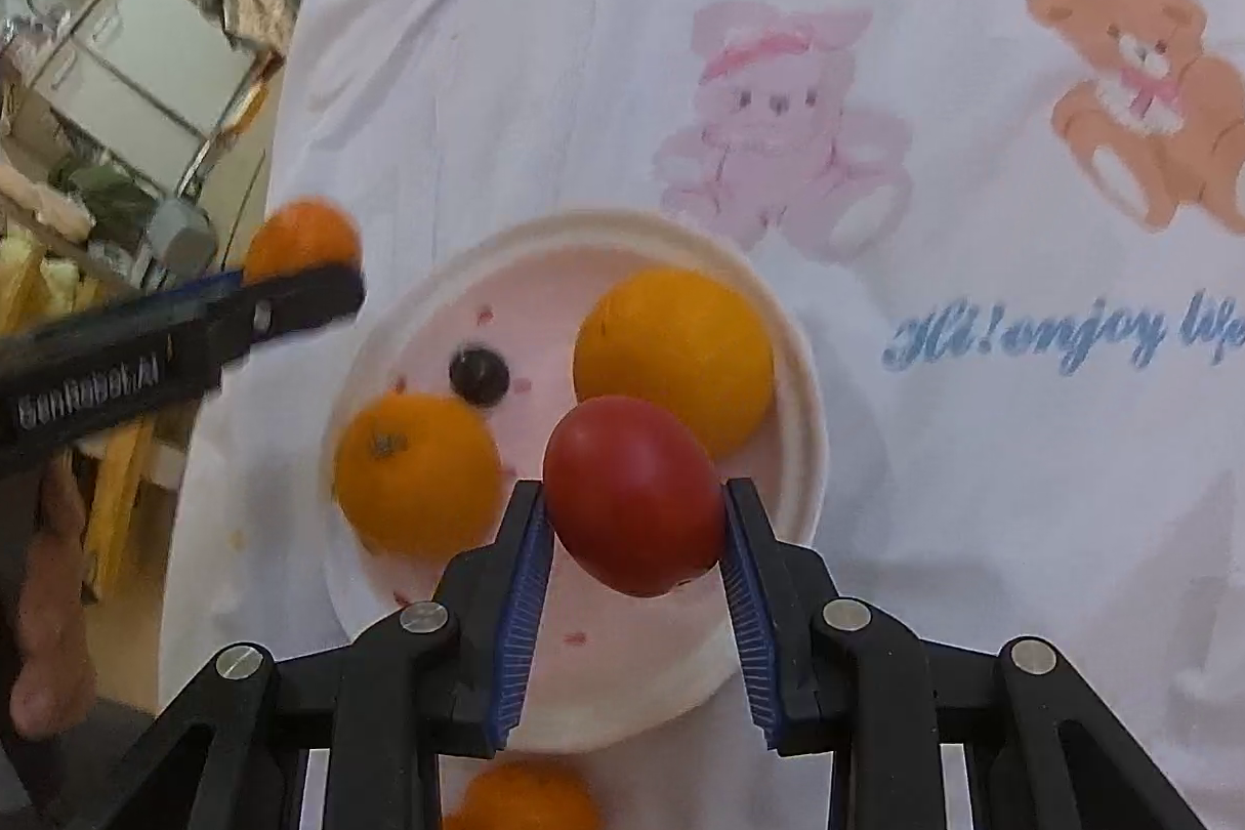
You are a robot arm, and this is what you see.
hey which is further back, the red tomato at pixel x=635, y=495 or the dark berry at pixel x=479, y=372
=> the dark berry
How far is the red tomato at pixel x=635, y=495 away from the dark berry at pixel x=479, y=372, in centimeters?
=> 15.6cm
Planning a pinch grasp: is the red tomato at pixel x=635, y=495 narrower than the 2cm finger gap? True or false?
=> false
